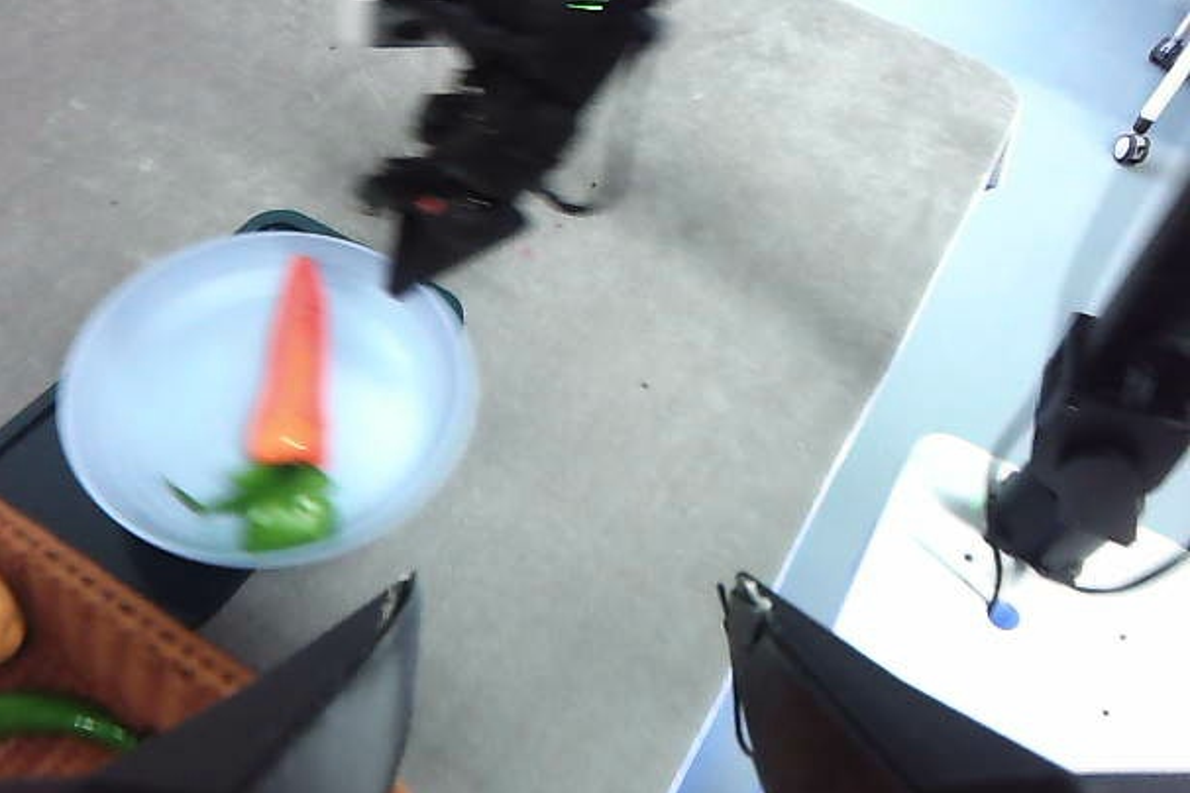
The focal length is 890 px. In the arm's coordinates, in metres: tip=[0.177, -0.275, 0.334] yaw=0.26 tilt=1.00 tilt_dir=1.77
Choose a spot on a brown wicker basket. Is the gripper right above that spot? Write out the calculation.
Brown wicker basket: pixel (101, 644)
Going straight down, the gripper lands: below the image
Offset right in the image ≈ -0.183 m
Offset up in the image ≈ 0.101 m
Image right, in the arm's axes = (cos(yaw), sin(yaw)) = (cos(0.26), sin(0.26)) = (0.966, 0.257)
Image up, in the arm's axes = (-sin(yaw), cos(yaw)) = (-0.257, 0.966)
Move = offset right · image right + offset up · image up = -0.183 · (0.966, 0.257) + 0.101 · (-0.257, 0.966) = (-0.203, 0.051) m
Goal = tip + move = (0.177, -0.275) + (-0.203, 0.051) = (-0.026, -0.224) m
Distance to move = √((-0.203)² + 0.051²) = 0.209 m
Lined up (within 0.02 m)? 0.209 ≥ 0.02, so no
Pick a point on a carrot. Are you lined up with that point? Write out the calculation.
Carrot: pixel (289, 419)
Going straight down, the gripper lands: below the image
Offset right in the image ≈ -0.131 m
Offset up in the image ≈ 0.242 m
Image right, in the arm's axes = (cos(yaw), sin(yaw)) = (cos(0.26), sin(0.26)) = (0.966, 0.257)
Image up, in the arm's axes = (-sin(yaw), cos(yaw)) = (-0.257, 0.966)
Move = offset right · image right + offset up · image up = -0.131 · (0.966, 0.257) + 0.242 · (-0.257, 0.966) = (-0.189, 0.200) m
Goal = tip + move = (0.177, -0.275) + (-0.189, 0.200) = (-0.012, -0.075) m
Distance to move = √((-0.189)² + 0.200²) = 0.275 m
Lined up (within 0.02 m)? 0.275 ≥ 0.02, so no
